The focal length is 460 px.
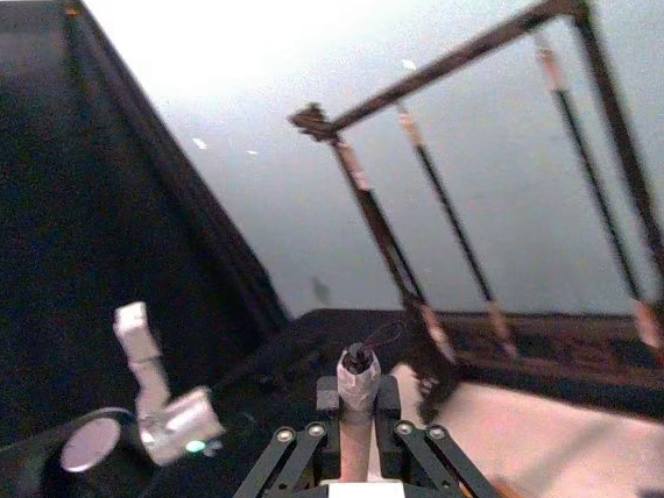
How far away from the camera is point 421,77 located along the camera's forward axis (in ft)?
1.155

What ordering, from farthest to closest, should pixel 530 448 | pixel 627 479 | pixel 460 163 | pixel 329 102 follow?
pixel 329 102 > pixel 460 163 > pixel 530 448 > pixel 627 479

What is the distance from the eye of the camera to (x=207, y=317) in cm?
108.1

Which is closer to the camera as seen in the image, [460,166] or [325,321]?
[460,166]

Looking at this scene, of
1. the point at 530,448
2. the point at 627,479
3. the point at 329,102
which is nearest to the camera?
the point at 627,479

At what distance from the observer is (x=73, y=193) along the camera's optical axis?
954 millimetres

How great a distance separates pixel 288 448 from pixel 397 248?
0.355 m

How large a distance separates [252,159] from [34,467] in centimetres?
61.7

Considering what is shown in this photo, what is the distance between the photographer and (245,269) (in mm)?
1138

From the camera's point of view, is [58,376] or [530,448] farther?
[58,376]

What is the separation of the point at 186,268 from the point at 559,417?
2.795ft

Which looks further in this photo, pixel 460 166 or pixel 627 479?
pixel 460 166

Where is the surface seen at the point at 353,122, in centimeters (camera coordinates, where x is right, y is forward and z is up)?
(2.0, 43.0, 11.9)

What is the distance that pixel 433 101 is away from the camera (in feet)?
1.798

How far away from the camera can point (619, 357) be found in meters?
0.362

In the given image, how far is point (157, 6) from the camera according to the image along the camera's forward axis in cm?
84.7

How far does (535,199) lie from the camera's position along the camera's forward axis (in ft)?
1.728

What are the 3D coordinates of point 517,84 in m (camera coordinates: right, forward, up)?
(0.192, 0.468, 0.171)

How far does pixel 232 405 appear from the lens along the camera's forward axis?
50.2 centimetres

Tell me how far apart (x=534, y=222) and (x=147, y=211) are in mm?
824

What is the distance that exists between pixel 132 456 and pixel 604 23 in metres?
0.605

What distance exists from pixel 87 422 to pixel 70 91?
30.62 inches

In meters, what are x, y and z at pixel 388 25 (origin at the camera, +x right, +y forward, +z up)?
(0.067, 0.535, 0.265)
